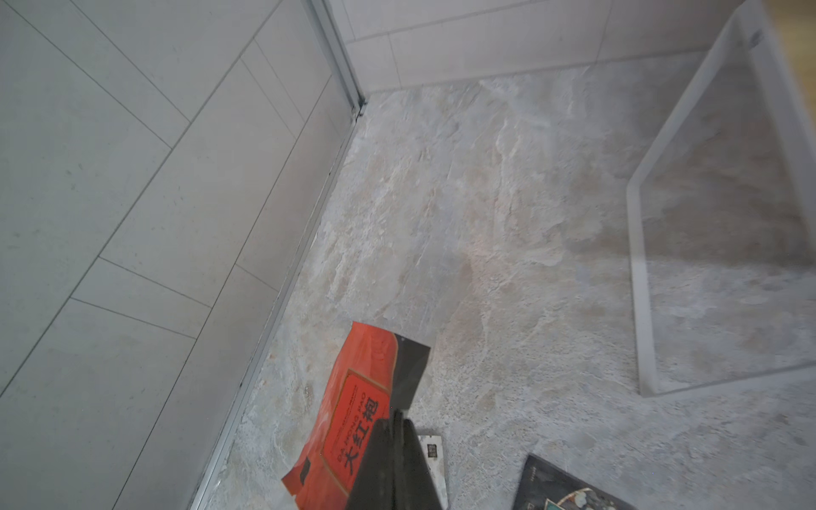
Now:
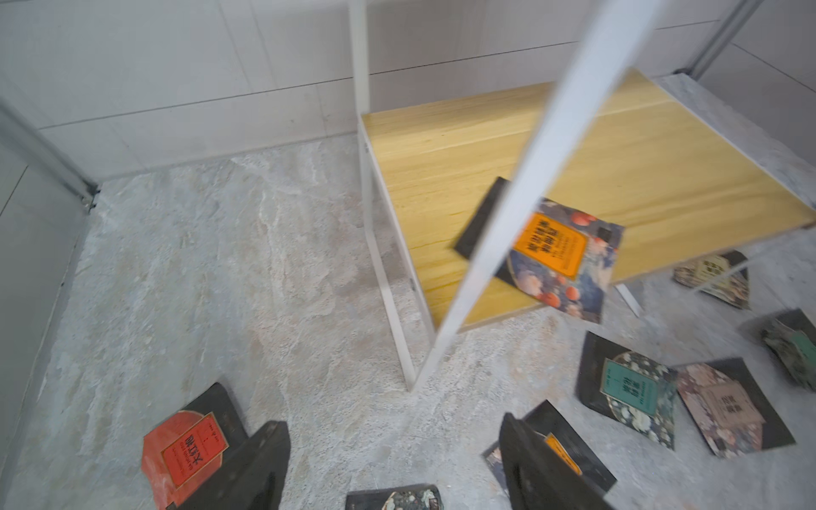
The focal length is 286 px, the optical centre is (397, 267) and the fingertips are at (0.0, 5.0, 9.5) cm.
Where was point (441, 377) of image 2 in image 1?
[700, 403]
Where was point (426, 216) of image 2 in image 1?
out of view
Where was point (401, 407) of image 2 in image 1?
[623, 407]
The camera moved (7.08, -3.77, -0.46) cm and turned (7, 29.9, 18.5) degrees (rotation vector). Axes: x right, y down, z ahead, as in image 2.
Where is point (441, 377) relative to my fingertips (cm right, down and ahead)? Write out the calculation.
Same point in image 1: (700, 403)
Lens distortion: small
Corrected for the turn = (700, 403) rotated by (-7, -29.9, -18.5) degrees = (512, 341)
Shift in x = 512 - 441 = 71 px
Pixels from centre = 512 - 397 = 115 px
Depth = (focal length * move right - pixels from centre * move ahead) / shift = (286 * 7.08 - 115 * (-0.46)) / 71 = (2024.88 - (-52.9)) / 71 = 2077.78 / 71 = 29.3 cm
Right of the camera: about 4.6 cm
Down from the camera: about 10.5 cm
Offset = (right, down, depth) - fingertips = (4.6, 10.5, 29.3) - (0.0, 5.0, 9.5) = (4.6, 5.5, 19.8) cm
Is that point where the fingertips would close? no
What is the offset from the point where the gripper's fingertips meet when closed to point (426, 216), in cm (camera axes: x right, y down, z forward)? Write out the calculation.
Same point in image 1: out of view, so can't triangulate
Depth: about 19.5 cm
Right of the camera: about 2.0 cm
Down from the camera: about -3.3 cm
Offset = (right, down, depth) - fingertips = (2.0, -3.3, 19.5) - (0.0, 5.0, 9.5) = (2.0, -8.3, 10.0) cm
Is that point where the fingertips would close? no
